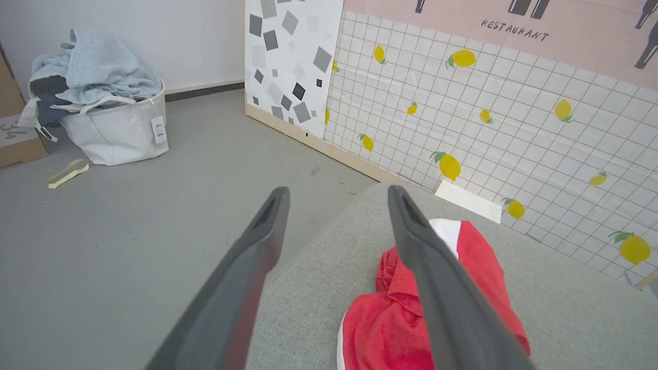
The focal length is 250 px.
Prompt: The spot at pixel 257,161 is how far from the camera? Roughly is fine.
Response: 121 cm

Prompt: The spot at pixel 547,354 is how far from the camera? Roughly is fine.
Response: 27 cm

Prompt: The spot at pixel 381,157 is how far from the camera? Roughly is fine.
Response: 112 cm

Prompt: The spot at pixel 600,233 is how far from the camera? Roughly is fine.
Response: 75 cm

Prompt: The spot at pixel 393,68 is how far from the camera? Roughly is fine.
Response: 94 cm

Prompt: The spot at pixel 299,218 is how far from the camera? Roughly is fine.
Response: 93 cm

